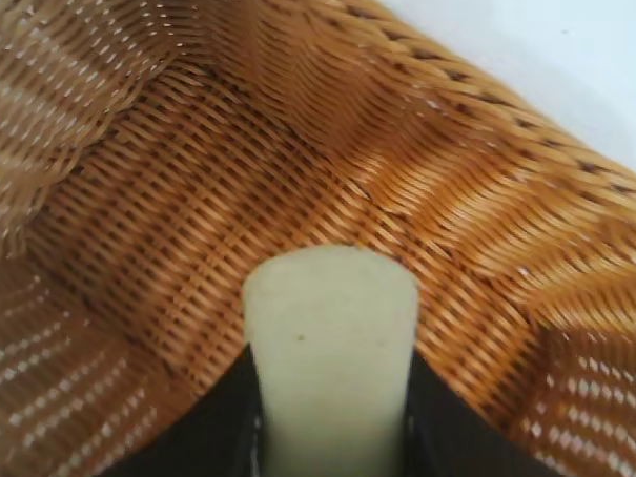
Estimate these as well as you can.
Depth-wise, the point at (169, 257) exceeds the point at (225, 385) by 13.8cm.
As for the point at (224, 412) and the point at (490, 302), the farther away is the point at (490, 302).
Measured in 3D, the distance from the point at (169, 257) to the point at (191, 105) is 6.7cm.
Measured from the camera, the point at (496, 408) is 22.9cm away.
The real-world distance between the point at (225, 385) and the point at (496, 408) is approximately 17.1cm.
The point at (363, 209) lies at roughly 23.4cm from the camera.
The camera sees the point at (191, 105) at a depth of 23.6cm.
